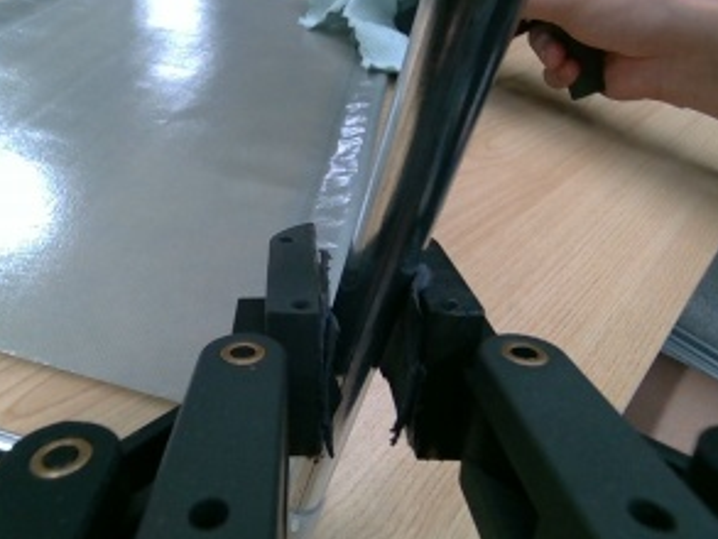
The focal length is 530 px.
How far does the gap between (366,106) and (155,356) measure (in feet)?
0.728

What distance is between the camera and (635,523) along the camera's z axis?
0.167 ft

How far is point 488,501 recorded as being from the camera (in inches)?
2.95

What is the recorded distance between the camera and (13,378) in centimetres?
14.9

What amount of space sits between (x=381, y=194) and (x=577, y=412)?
0.126 ft

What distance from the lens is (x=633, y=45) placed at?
323 mm

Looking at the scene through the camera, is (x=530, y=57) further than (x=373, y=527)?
Yes

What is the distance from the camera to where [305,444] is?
0.084 metres

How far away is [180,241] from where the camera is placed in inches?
8.32

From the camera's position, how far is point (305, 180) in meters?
0.264

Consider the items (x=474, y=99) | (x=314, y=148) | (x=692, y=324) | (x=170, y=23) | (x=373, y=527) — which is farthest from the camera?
(x=692, y=324)

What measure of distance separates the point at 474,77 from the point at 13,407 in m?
0.150

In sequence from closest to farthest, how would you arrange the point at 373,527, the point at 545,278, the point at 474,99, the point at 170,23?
the point at 474,99 < the point at 373,527 < the point at 545,278 < the point at 170,23

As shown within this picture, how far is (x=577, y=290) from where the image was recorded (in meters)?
0.245

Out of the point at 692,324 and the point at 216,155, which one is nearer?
the point at 216,155

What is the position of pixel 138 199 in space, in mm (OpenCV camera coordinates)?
(-97, -31, 225)

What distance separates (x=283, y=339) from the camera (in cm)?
8.0

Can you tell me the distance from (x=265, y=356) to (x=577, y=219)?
25.3cm

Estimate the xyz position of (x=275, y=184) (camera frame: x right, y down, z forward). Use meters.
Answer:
(-0.041, -0.041, 0.255)

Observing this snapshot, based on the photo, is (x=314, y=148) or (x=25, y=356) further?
(x=314, y=148)

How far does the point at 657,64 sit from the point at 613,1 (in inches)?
1.80

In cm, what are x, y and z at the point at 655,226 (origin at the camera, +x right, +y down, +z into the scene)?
(15.6, -2.3, 30.2)

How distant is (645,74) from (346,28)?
0.700ft
